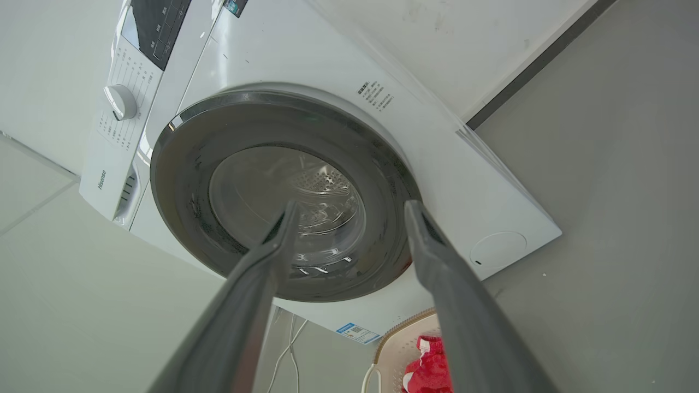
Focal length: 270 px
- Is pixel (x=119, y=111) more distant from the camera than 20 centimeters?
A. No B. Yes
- B. Yes
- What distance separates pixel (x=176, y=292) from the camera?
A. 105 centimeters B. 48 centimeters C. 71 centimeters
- A. 105 centimeters
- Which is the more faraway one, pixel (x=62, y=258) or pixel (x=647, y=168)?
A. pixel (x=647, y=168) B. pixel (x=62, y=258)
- B. pixel (x=62, y=258)
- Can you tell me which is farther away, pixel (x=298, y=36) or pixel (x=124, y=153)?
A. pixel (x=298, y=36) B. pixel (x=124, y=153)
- B. pixel (x=124, y=153)
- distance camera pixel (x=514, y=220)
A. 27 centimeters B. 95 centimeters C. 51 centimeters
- C. 51 centimeters
